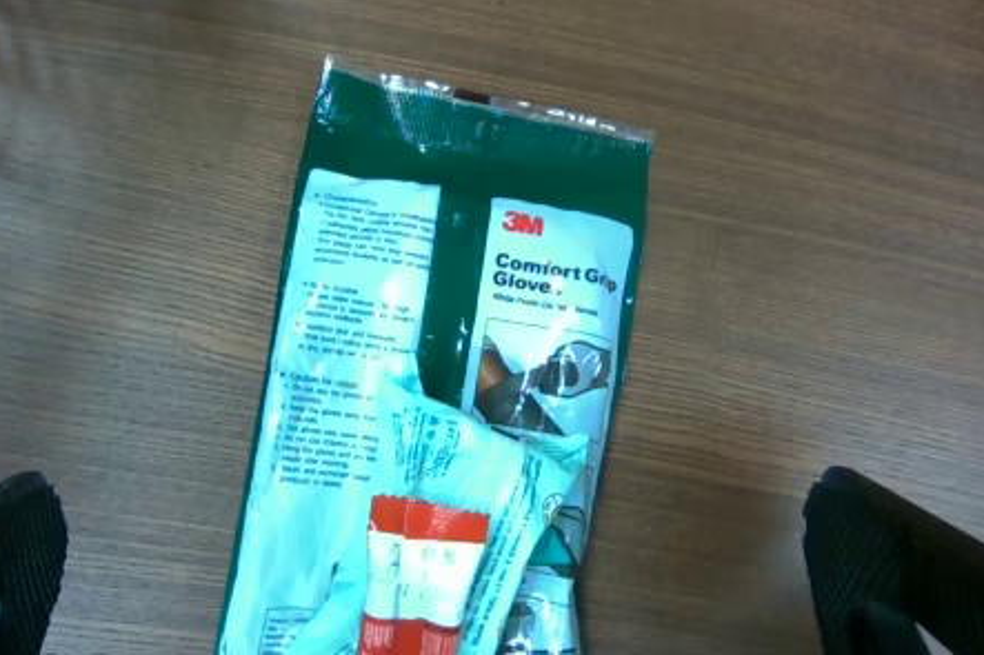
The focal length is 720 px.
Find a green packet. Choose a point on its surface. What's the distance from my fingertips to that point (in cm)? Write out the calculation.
Where the fingertips would meet: at (440, 513), depth ≈ 9.5 cm
Green packet: at (460, 274), depth ≈ 27.1 cm
Ahead = object depth − fingertip depth = 27.1 − 9.5 = 17.6 cm
Right of the fingertips ≈ 0.6 cm
Down from the fingertips ≈ -2.8 cm
Total distance = √(ahead² + right² + down²) = √(17.6² + 0.6² + (-2.8)²) = 17.8 cm
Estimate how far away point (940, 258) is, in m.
0.314
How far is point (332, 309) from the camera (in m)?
0.263
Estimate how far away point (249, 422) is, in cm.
26.5
